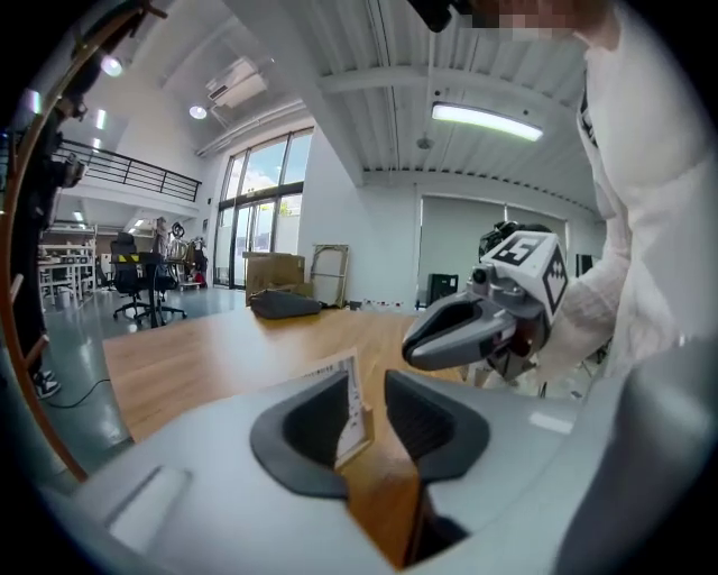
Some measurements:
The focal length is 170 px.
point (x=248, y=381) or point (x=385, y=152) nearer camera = point (x=248, y=381)
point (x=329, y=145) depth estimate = 3.05 m
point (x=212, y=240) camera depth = 4.12 m
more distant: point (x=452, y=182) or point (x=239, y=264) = point (x=239, y=264)
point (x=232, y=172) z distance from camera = 3.96 m
